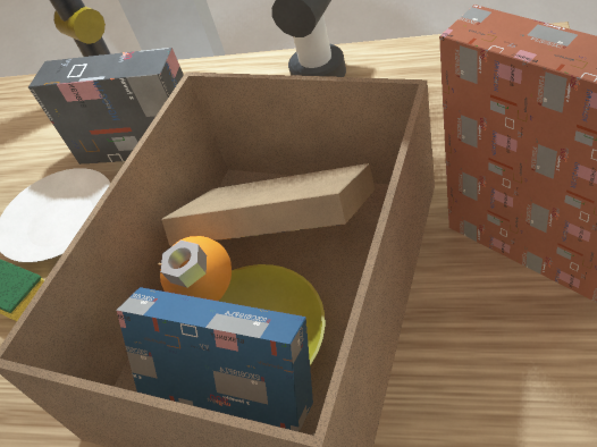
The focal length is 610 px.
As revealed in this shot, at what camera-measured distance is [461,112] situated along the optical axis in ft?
1.883

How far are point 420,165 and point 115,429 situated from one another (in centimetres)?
40.3

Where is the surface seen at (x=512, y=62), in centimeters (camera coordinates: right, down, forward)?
(17.5, -13.2, 49.0)

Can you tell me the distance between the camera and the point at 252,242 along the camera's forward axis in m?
0.776

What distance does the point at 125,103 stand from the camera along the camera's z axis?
0.843 m

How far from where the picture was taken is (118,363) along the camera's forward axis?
2.260 ft

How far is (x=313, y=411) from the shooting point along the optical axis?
619mm

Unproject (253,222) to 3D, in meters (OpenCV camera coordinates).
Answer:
(-0.048, -0.001, 0.649)

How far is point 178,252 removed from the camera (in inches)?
24.14

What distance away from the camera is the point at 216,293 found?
64.2cm

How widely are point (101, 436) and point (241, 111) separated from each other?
401mm

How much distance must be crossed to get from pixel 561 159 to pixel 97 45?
2.497 ft

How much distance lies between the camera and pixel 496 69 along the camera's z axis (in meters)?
0.507
